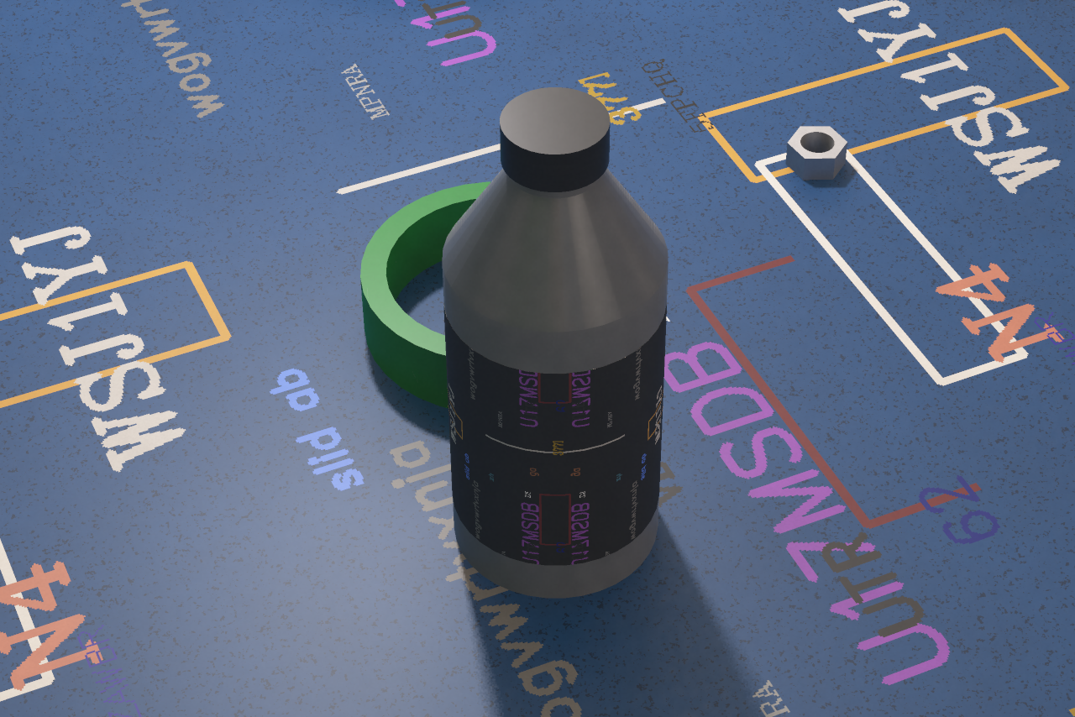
Are the camera and point (x=590, y=562) separated by more than 100cm? Reply YES or NO.

NO

Let me know whether point (x=545, y=709) is farther from the camera than 100cm. Reply YES or NO.

NO

closest to cam between the bottle at (x=555, y=358) and point (x=676, y=295)?

The bottle at (x=555, y=358) is nearer the lens.

Would point (x=645, y=200) be more than 60cm from the camera in this shot? Reply YES or NO.

YES

Relative to the camera, is point (x=941, y=688) nearer than the nut at (x=816, y=153)? Reply YES or NO.

YES

camera to point (x=387, y=257) distance pls
(Unit: cm) A rough figure will do.

82cm or so.

What's the distance to point (x=600, y=228) from the camera position, in cm? A rough figure will do.

It's 66cm away.

